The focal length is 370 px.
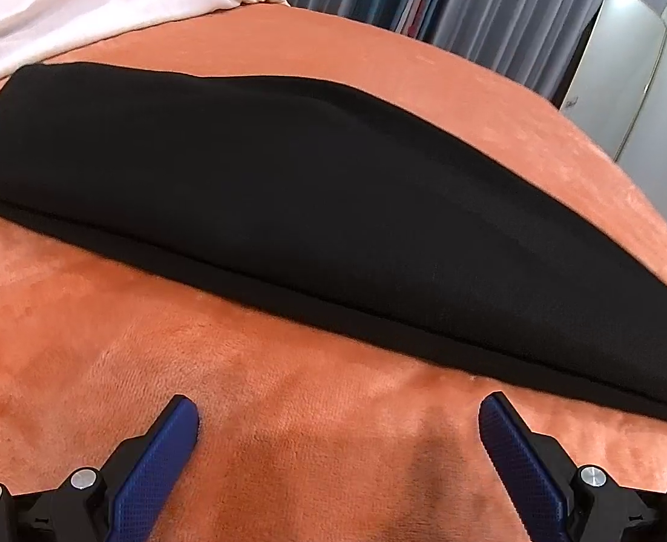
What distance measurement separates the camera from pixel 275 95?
0.824 feet

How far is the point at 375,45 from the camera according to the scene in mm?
770

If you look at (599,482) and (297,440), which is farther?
(297,440)

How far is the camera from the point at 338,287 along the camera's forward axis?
16.5 cm

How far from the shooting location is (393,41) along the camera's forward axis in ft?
3.13

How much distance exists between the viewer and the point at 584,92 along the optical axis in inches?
70.04

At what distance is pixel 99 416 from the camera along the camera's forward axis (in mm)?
112

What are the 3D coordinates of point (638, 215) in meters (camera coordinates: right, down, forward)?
(0.479, -0.097, 0.443)

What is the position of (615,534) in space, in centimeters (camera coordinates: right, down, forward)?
(5.5, 5.0, 4.3)

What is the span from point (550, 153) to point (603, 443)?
0.45 meters

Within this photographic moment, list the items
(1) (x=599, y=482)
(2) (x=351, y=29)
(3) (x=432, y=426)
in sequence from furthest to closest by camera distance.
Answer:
(2) (x=351, y=29) → (3) (x=432, y=426) → (1) (x=599, y=482)

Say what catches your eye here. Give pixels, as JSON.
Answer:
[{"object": "orange blanket", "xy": [36, 376]}]

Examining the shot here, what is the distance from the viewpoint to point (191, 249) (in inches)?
6.32

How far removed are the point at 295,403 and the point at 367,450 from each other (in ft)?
0.11

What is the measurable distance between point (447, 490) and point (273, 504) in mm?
71

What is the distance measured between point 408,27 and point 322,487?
6.838 feet

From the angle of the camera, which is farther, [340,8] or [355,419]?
[340,8]

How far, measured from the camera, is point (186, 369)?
5.44 inches
